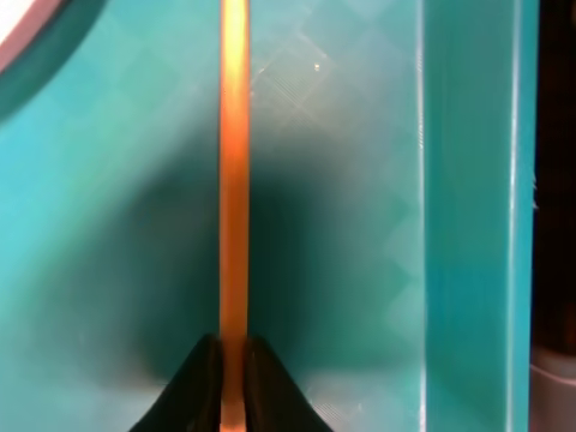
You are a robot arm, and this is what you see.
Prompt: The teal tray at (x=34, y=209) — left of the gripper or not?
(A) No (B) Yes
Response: (B) Yes

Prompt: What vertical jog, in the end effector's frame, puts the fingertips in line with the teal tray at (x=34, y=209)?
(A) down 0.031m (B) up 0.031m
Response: (B) up 0.031m

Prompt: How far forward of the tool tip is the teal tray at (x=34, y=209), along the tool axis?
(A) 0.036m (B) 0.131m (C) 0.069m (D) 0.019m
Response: (D) 0.019m

